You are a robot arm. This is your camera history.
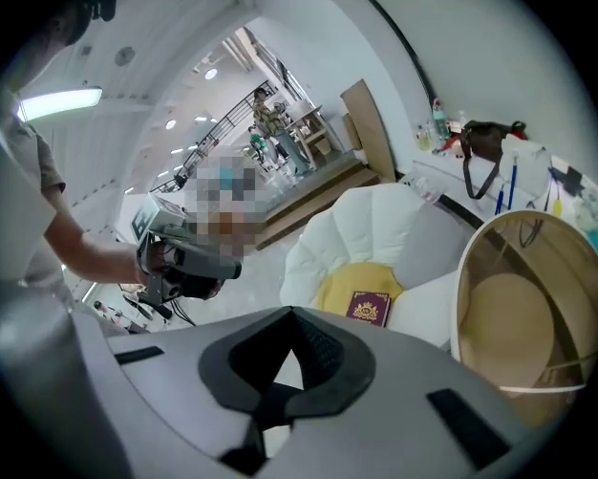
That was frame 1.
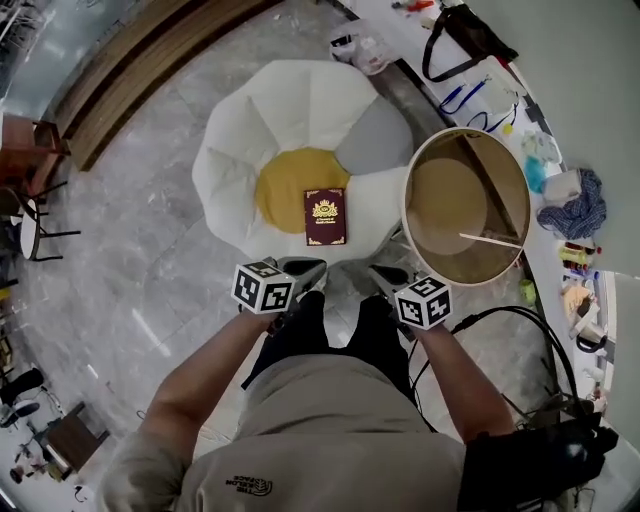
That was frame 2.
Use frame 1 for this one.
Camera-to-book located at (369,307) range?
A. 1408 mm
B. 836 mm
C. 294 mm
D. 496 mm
D
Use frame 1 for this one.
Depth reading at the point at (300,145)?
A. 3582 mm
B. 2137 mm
B
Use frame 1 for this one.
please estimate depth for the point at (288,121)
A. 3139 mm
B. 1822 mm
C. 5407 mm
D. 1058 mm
B
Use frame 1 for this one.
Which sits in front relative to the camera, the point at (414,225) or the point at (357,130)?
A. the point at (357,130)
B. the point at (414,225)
B
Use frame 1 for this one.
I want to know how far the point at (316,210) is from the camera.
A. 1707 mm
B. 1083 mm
A
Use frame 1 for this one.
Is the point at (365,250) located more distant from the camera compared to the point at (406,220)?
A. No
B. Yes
B
